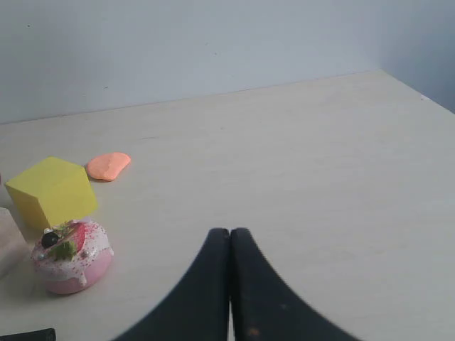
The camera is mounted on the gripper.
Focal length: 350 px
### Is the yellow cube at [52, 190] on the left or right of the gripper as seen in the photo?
left

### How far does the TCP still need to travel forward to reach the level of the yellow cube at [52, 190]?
235 millimeters

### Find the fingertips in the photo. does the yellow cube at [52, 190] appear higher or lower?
higher

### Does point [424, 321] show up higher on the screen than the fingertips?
no

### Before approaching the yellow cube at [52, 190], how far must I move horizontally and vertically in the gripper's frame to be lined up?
left: 181 millimeters and down: 89 millimeters

